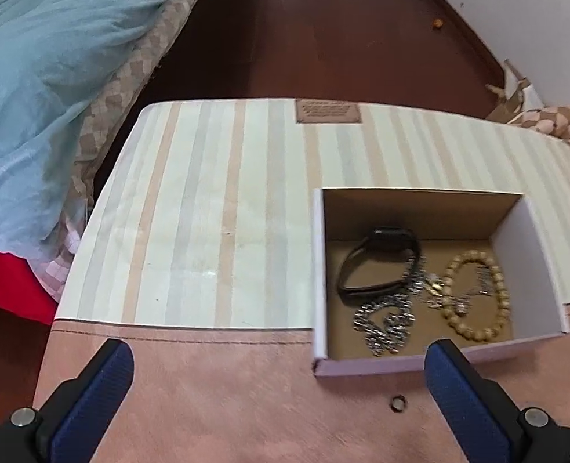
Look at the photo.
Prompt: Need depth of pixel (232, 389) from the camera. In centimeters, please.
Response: 24.3 cm or so.

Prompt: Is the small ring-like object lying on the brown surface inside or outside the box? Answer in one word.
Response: Outside

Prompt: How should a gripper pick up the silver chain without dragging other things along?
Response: Pinch a free part of the chain and lift it slowly, checking that it isn't tangled with the items beside it.

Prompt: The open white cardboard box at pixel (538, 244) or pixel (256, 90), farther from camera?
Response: That's pixel (256, 90).

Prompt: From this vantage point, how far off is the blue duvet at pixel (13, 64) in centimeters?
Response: It's about 27.5 cm away.

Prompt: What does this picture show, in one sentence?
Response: An open box holding a black band, silver chains and a beaded bracelet sits on a striped and brown surface beside some bedding, with two gripper fingers in view.

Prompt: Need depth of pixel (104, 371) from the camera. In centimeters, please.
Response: I'd estimate 8.5 cm.

